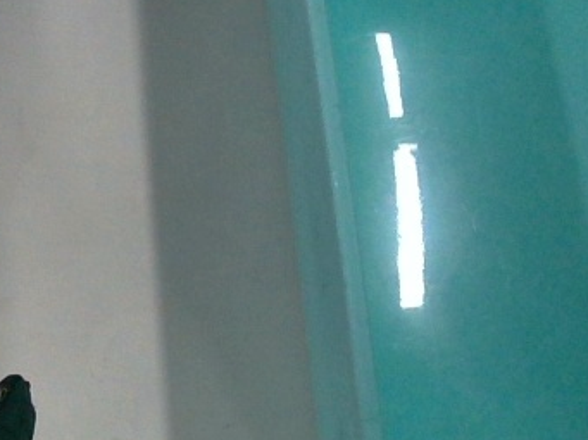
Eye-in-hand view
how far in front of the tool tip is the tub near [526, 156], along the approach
About 0.138 m.
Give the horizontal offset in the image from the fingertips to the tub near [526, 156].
0.079 m right, more or less.
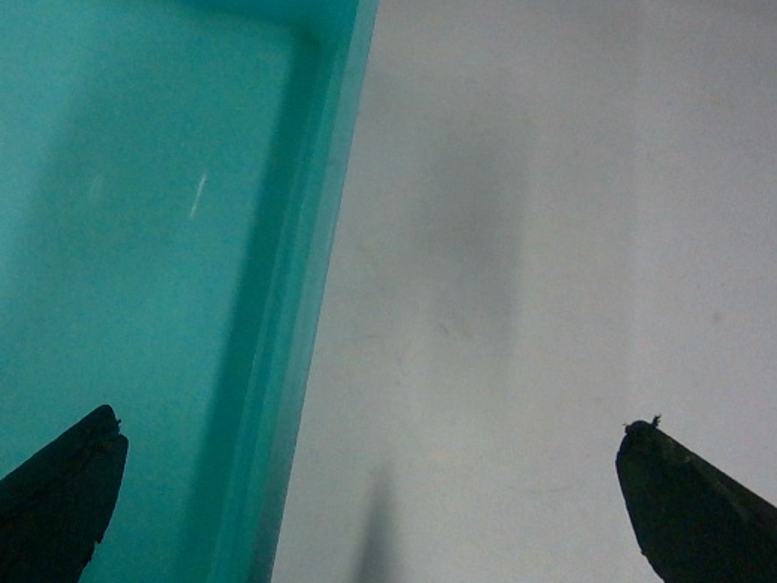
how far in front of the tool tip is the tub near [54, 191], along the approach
About 0.123 m.
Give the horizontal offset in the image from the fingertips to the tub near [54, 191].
0.104 m left, more or less.
